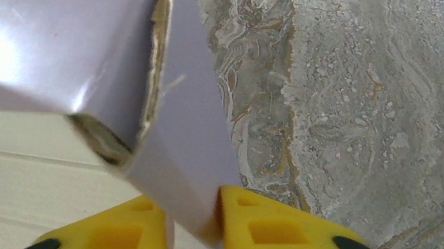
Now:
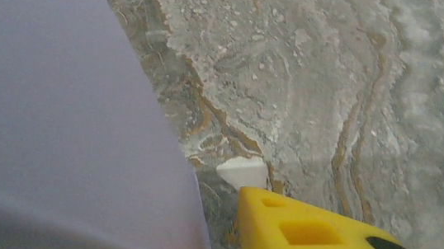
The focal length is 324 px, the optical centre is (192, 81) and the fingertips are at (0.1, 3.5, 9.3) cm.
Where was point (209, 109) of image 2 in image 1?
[287, 161]
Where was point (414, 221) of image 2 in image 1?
out of view
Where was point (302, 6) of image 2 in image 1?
[419, 112]
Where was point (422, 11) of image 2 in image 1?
out of view
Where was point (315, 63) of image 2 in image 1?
[399, 171]
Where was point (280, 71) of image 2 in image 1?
[362, 162]
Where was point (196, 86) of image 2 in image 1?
[287, 137]
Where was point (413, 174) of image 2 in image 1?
out of view
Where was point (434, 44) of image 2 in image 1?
out of view
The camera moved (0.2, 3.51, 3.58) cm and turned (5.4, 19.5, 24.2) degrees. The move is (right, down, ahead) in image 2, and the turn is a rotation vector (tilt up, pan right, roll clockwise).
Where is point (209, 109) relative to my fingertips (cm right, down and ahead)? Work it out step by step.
Same point in image 1: (287, 161)
Lens distortion: small
Corrected for the turn = (287, 161) rotated by (-5.4, -19.5, -24.2) degrees = (208, 166)
Parallax in y = 166 - 109 = 57 px
Pixels from centre = 166 - 81 = 85 px
Depth = (focal length · move down - pixels from centre · move ahead) / parallax = (324 · 3.51 - 85 · 3.58) / 57 = (1137.24 - 304.3) / 57 = 832.94 / 57 = 14.6 cm
Right of the camera = (x - centre x) · depth / focal length = (209 - 192) · 14.6 / 324 = 0.8 cm
Down from the camera = (y - centre y) · depth / focal length = (109 - 81) · 14.6 / 324 = 1.3 cm
Offset = (right, down, depth) - fingertips = (0.8, 1.3, 14.6) - (0.1, 3.5, 9.3) = (0.7, -2.2, 5.3) cm
Between the fingers? no
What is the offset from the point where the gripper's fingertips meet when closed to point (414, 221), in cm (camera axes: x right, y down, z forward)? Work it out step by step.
Same point in image 1: out of view, so can't triangulate
Depth ≈ 10.7 cm
Right of the camera ≈ 7.5 cm
Down from the camera ≈ 4.7 cm
Offset = (right, down, depth) - fingertips = (7.5, 4.7, 10.7) - (0.1, 3.5, 9.3) = (7.4, 1.2, 1.4) cm
Between the fingers? no
